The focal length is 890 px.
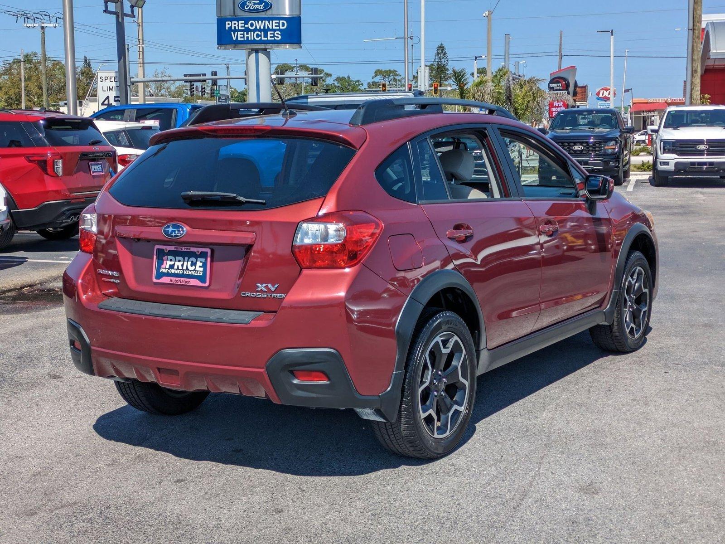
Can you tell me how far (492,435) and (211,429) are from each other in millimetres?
1508

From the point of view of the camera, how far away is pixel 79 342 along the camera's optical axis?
4297 millimetres

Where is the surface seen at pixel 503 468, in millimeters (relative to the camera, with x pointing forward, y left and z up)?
(4223, -668, -927)

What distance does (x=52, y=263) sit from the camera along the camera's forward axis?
36.3ft

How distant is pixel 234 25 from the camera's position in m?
20.3

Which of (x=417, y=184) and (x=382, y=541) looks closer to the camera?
(x=382, y=541)

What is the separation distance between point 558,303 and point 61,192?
8.30 metres

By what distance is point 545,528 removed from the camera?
3.58 meters

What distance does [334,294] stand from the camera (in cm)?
373

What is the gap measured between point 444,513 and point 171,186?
195 cm

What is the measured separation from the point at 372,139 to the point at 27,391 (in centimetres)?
289

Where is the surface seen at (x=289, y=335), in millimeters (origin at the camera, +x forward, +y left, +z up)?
(3760, 306, -266)

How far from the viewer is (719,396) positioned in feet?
17.4

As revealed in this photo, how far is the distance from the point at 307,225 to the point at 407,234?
512 mm

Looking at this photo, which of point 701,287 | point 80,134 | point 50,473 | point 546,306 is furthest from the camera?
point 80,134

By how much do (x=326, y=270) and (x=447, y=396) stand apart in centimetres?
105

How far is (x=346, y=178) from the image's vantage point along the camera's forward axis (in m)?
3.94

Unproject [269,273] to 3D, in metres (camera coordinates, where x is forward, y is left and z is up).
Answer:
(3.81, 0.40, -0.01)

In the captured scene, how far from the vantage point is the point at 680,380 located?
5.69 metres

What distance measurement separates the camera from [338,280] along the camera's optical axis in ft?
12.3

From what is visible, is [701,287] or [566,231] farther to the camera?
[701,287]

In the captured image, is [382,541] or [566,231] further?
[566,231]

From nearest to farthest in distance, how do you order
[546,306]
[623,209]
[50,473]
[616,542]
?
[616,542]
[50,473]
[546,306]
[623,209]
